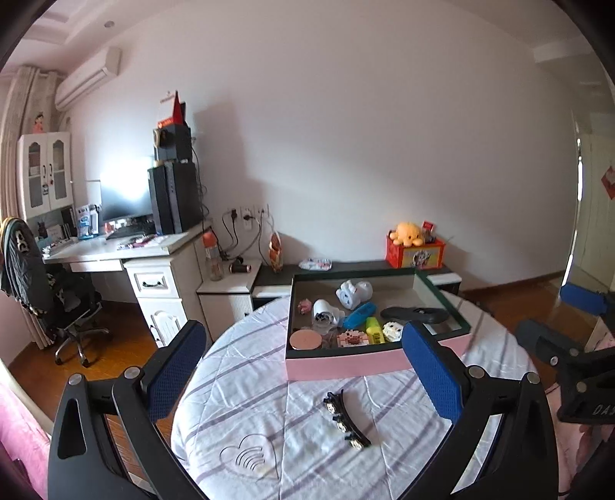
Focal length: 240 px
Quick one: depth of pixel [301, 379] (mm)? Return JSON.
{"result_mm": 299}
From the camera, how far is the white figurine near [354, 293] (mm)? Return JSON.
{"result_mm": 440}
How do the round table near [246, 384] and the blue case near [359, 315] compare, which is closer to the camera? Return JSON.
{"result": "round table"}
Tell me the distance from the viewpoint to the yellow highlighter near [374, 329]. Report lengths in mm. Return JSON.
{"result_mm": 363}
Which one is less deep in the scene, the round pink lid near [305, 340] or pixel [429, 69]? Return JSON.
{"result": "round pink lid near [305, 340]"}
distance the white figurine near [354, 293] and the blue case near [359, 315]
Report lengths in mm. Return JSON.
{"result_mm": 60}
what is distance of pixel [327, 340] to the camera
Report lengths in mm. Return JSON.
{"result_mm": 346}
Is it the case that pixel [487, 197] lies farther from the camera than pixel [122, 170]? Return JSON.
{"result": true}
